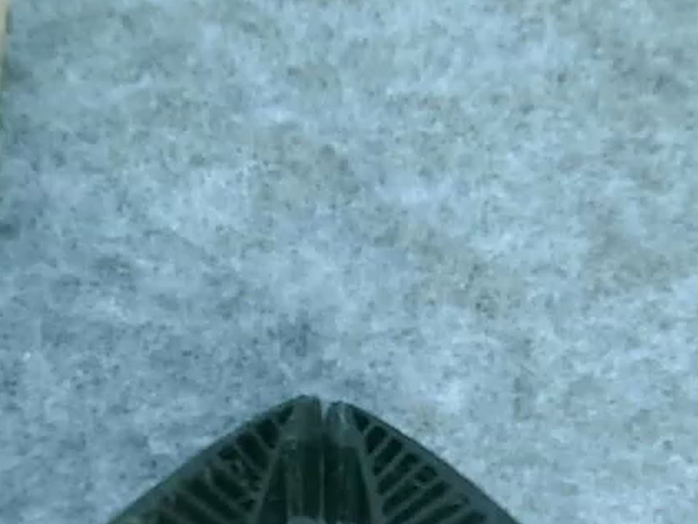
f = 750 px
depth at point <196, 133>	0.126 meters
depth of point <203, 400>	0.120 meters
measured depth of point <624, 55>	0.126 meters
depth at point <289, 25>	0.128 meters
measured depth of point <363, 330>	0.121 meters
